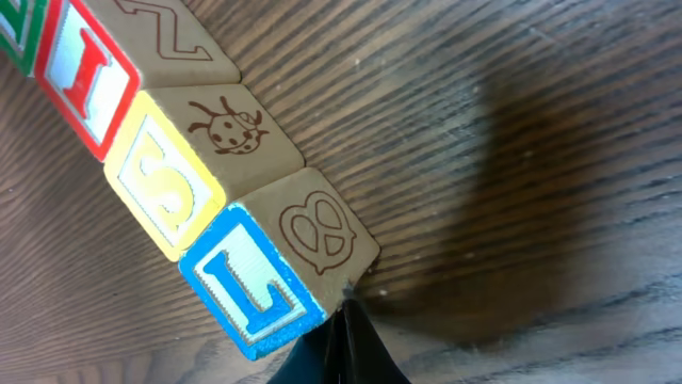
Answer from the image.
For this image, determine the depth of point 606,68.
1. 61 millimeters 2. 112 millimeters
1
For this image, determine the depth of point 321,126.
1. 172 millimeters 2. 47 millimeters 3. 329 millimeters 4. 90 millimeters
4
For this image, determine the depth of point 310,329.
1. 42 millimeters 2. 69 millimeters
2
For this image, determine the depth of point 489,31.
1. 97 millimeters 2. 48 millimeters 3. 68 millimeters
3
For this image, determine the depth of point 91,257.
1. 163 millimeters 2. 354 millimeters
1
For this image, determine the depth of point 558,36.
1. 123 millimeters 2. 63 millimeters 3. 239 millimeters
2
